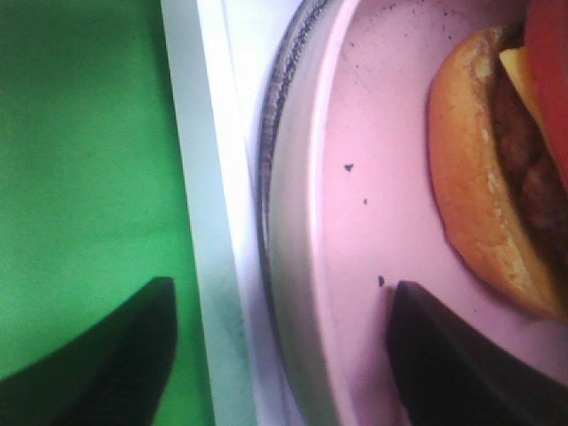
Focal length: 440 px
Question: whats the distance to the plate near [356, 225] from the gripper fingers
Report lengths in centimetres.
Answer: roughly 3.1cm

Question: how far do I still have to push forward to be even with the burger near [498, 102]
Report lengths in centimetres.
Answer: roughly 2.7cm

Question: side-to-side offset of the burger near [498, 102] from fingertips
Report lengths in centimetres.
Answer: 6.2cm to the right

